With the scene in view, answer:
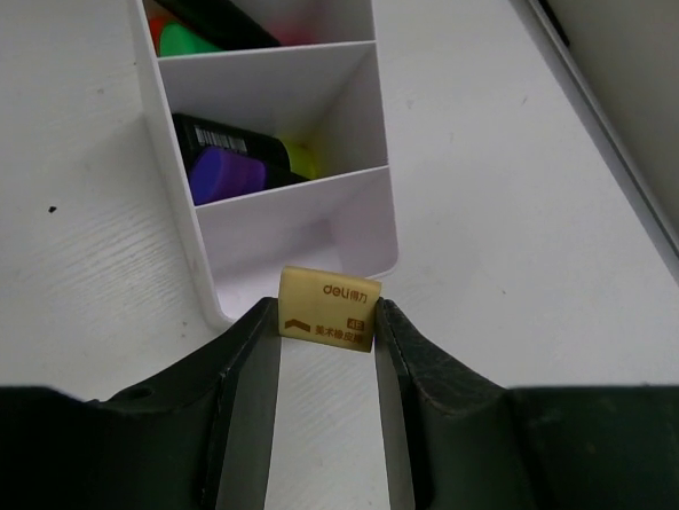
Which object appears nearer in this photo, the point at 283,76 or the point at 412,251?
the point at 283,76

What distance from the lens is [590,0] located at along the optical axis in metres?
0.42

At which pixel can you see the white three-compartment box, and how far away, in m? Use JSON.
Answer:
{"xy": [262, 63], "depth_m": 0.184}

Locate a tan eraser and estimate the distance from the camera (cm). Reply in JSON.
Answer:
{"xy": [330, 307], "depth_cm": 14.0}

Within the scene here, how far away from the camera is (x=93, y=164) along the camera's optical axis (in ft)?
0.83

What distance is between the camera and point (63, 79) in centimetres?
25.5

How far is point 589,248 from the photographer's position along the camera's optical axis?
37.5 cm

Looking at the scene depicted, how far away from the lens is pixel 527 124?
379 millimetres

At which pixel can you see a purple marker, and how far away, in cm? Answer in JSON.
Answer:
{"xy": [223, 174], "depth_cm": 18.4}

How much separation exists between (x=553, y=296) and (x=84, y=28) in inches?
14.63

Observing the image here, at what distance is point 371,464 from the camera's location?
272 millimetres

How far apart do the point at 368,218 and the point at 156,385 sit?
0.567 feet

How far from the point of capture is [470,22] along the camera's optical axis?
381 mm

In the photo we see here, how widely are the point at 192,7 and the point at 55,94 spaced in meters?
0.12

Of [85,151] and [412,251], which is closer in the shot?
[85,151]

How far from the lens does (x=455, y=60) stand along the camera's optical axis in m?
0.36

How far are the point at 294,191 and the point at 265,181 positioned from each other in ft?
0.07

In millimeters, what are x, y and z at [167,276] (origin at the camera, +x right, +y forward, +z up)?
(-97, 253, -12)

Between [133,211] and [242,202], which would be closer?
[242,202]

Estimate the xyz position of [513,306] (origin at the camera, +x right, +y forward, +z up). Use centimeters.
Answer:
(13.1, 33.5, -3.9)
